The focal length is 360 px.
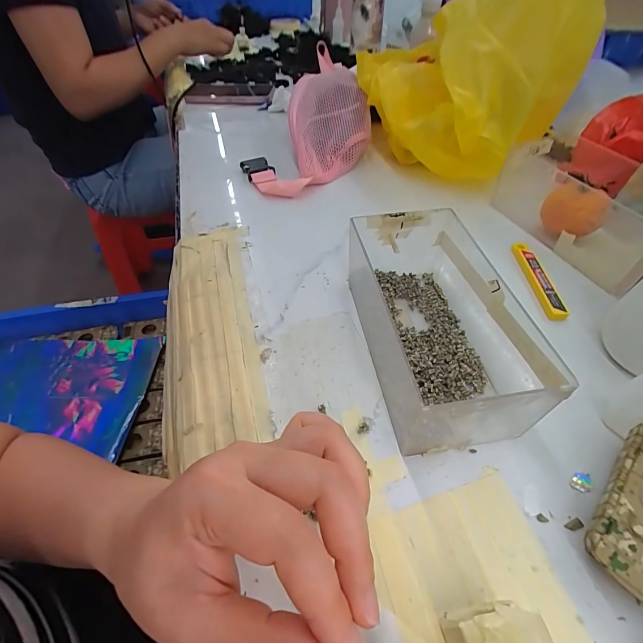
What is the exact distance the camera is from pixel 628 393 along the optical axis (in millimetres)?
237

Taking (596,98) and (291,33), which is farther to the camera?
(291,33)

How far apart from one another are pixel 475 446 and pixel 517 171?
0.335 m

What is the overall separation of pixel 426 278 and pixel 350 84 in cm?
32.0

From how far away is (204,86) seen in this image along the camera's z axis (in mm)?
684

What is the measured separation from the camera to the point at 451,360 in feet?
0.910

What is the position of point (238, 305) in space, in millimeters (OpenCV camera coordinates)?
(-75, -14, 326)

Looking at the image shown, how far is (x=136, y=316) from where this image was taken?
0.664 m

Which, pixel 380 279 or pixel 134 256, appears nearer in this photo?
pixel 380 279

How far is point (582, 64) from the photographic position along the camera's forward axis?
42.2cm

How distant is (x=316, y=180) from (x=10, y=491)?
1.364 feet

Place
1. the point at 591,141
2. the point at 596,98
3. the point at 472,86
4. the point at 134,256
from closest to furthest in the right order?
the point at 472,86 < the point at 591,141 < the point at 596,98 < the point at 134,256

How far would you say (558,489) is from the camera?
225 mm

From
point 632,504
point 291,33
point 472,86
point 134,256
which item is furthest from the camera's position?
point 134,256

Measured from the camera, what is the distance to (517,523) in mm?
212

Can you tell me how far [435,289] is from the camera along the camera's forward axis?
331 millimetres

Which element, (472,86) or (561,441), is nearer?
(561,441)

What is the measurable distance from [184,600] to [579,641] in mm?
193

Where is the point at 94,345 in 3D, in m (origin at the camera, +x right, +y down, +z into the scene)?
(-0.409, 0.043, 0.644)

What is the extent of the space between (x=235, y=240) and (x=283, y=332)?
144 mm

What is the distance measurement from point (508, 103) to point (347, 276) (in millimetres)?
268

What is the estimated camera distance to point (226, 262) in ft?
1.199

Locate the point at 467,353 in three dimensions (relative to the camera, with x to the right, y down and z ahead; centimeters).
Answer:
(11.5, 2.5, 28.3)
